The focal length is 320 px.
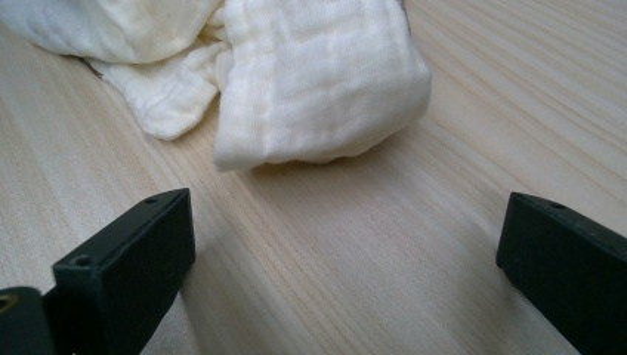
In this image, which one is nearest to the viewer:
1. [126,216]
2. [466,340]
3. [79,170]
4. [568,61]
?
[126,216]

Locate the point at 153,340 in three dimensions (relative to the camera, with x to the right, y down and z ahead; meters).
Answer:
(-0.043, 0.044, 0.086)

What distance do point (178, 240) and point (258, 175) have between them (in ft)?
0.138

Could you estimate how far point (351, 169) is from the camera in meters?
0.111

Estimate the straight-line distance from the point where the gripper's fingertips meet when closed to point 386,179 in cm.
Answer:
1.7

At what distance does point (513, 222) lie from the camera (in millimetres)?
80

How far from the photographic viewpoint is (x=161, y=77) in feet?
0.415

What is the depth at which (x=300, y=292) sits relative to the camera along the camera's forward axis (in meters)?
0.092

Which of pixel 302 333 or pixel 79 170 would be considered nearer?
pixel 302 333

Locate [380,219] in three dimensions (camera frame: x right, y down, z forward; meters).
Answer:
(0.022, 0.014, 0.103)

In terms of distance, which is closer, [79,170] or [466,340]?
[466,340]

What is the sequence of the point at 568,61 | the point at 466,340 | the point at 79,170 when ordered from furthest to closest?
the point at 568,61 → the point at 79,170 → the point at 466,340

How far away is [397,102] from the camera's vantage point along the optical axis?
8.8cm

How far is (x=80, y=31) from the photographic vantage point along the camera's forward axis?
0.408ft

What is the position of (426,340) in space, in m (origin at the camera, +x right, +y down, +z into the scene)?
(0.031, 0.044, 0.086)

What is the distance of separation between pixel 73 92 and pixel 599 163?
0.200 m

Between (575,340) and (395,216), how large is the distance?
0.051 metres

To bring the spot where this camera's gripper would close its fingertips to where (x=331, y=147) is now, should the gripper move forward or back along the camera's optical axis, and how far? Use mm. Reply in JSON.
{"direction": "back", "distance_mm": 21}

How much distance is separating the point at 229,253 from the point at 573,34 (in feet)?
0.565

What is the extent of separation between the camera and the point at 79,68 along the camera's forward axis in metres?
0.134

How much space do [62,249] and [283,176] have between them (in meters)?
0.072

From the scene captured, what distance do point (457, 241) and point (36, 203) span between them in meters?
0.137

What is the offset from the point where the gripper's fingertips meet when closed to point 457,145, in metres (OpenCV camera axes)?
(0.043, -0.018, 0.003)

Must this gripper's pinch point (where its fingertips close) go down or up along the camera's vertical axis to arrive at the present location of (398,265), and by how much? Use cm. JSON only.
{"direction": "down", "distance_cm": 2.0}

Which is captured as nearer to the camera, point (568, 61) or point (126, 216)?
point (126, 216)

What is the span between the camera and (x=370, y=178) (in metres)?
0.110

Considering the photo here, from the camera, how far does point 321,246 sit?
0.099 metres
